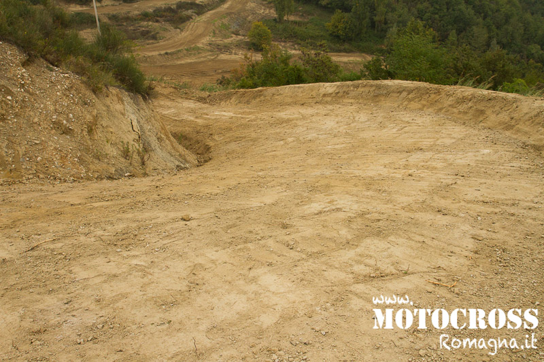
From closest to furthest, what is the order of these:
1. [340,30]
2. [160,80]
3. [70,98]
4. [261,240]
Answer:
1. [261,240]
2. [70,98]
3. [160,80]
4. [340,30]

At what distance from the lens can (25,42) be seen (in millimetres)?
7133

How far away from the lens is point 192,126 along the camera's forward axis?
12102 mm

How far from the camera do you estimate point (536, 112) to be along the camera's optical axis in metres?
7.39

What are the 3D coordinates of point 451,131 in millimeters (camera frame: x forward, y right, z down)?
(8070, 4117, -1136)

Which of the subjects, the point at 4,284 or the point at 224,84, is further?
the point at 224,84

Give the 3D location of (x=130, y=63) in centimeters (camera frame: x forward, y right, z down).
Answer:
(999, -402, -333)

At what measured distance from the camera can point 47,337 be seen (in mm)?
2830

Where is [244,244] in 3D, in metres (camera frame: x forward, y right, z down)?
(4.28, -0.33, 0.77)

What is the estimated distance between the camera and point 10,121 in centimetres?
604

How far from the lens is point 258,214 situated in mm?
5000

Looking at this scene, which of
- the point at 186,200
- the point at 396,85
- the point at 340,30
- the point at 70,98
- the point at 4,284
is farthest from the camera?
the point at 340,30

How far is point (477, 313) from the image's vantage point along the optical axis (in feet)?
10.6

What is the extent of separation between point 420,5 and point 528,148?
187 ft

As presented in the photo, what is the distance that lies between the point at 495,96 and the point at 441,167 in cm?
356

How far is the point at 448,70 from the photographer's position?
15.0 metres

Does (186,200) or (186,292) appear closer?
(186,292)

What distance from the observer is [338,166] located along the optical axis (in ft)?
22.9

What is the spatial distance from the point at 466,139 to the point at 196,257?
6.39 meters

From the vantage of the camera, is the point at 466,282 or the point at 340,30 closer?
the point at 466,282

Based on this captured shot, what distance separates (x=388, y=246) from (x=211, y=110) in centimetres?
1029

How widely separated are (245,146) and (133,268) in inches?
243

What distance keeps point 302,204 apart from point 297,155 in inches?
109
